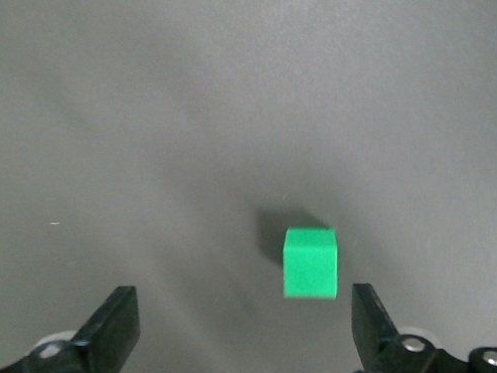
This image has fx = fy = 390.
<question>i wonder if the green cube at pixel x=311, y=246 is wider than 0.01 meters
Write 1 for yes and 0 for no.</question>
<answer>1</answer>
